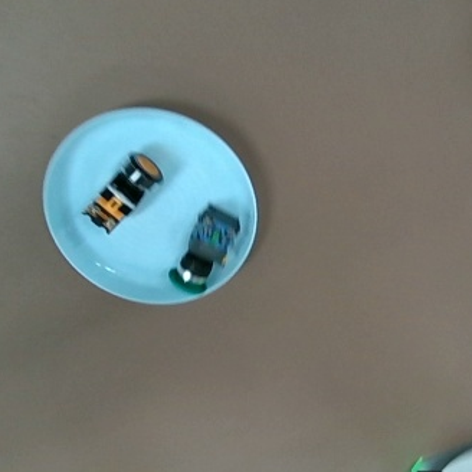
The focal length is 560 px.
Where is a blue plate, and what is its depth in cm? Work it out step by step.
Location: (130, 262)
Opposite edges: (43, 206), (256, 206)
Apparent size = 256 - 43 = 213 px
Physical size ≈ 18.8 cm
Depth = focal length * physical size / apparent size = 560 * 18.8 / 213 = 49.4 cm
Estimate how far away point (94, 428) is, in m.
0.638
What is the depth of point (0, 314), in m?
0.560
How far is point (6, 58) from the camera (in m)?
0.444
